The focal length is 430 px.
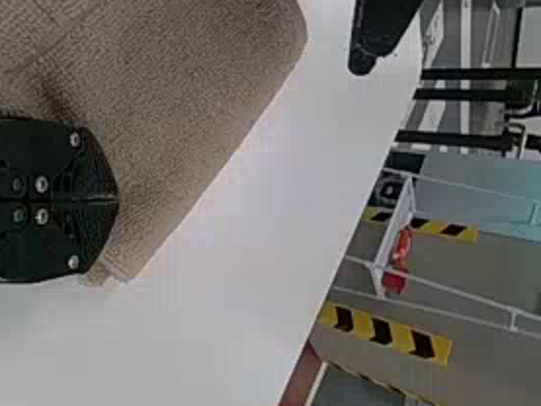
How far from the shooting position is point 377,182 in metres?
2.642

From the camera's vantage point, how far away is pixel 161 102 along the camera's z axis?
0.676 feet

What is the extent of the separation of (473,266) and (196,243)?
6.949 feet

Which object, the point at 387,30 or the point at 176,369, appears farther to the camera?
the point at 176,369

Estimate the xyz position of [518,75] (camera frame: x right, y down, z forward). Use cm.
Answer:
(103.7, -53.7, 178.7)

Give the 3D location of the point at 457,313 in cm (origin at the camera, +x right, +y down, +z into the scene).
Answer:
(85.8, 50.6, 197.1)

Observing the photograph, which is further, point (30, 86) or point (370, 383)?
point (370, 383)

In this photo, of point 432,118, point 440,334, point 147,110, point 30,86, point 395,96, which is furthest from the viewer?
point 432,118

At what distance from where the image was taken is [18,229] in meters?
0.138

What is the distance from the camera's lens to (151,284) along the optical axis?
0.257 metres

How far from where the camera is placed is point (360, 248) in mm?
2359

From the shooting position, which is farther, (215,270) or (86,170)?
(215,270)

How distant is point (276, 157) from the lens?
0.357 meters

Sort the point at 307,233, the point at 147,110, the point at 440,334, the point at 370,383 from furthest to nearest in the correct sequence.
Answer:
the point at 370,383
the point at 440,334
the point at 307,233
the point at 147,110

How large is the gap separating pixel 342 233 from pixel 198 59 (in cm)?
34.0

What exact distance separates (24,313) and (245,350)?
0.692ft

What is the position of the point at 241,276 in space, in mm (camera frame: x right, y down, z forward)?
(-24, 58, 340)

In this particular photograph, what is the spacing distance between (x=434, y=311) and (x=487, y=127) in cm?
715.1

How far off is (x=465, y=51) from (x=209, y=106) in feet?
19.907

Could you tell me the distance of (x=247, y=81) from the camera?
0.803 feet

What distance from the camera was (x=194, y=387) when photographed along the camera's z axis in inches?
12.21

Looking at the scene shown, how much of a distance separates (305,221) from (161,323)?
0.195 metres

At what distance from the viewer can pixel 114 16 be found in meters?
0.181
